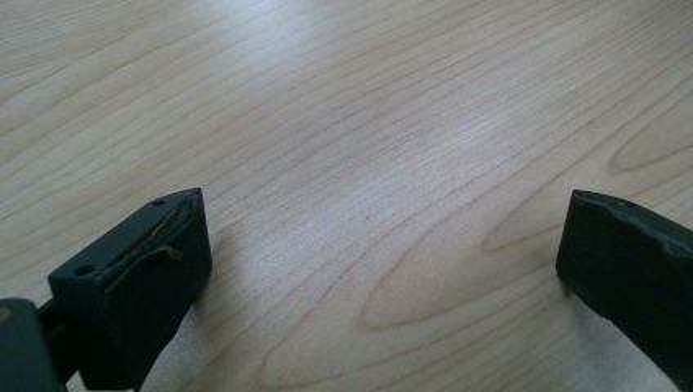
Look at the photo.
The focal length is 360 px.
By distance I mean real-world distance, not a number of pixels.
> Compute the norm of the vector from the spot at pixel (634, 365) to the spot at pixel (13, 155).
184 mm
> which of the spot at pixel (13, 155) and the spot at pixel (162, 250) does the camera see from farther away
The spot at pixel (13, 155)
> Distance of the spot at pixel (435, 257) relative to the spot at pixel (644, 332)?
45 mm
